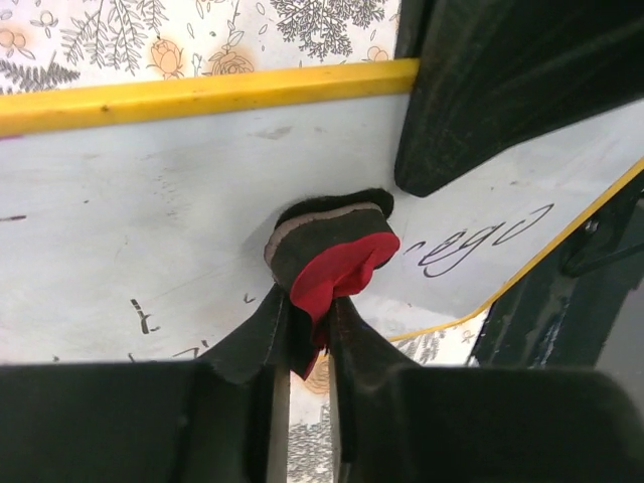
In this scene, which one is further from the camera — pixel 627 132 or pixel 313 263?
pixel 627 132

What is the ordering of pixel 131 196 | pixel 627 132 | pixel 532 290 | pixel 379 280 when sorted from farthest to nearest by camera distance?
pixel 532 290
pixel 379 280
pixel 627 132
pixel 131 196

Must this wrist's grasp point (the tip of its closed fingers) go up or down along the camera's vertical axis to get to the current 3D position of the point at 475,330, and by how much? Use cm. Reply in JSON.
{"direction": "down", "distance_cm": 4.9}

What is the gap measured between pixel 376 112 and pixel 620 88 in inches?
1.97

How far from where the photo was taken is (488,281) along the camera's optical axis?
0.21 m

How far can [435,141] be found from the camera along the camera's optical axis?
3.67 inches

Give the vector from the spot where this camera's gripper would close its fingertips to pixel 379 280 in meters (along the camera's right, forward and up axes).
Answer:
(0.030, 0.026, 0.002)

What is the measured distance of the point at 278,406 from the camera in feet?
0.28

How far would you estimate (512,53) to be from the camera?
0.07 m

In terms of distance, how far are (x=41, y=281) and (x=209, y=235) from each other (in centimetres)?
5.0

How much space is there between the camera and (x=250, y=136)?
8.7 centimetres

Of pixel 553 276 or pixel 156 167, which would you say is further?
pixel 553 276

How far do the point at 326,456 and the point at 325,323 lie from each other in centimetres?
22.1

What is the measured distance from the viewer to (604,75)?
0.08 meters

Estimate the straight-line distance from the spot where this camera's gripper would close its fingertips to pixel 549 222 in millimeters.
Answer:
109

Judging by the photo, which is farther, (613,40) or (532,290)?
(532,290)

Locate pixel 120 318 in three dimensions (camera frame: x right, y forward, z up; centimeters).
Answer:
(-7.1, 14.3, -2.7)

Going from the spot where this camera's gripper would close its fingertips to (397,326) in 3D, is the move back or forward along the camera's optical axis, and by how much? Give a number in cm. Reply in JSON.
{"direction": "forward", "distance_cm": 9.4}

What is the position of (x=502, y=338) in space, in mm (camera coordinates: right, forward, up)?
(153, 319, -76)

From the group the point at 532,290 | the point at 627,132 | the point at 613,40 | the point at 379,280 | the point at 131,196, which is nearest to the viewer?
the point at 613,40

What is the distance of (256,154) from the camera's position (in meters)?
0.09

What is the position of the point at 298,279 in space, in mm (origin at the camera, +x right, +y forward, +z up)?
(-4, 104, -9)

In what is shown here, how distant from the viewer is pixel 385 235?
0.368 feet

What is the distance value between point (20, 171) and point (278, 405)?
7.2cm

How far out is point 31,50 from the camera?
21.9cm

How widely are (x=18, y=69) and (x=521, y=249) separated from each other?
0.935 feet
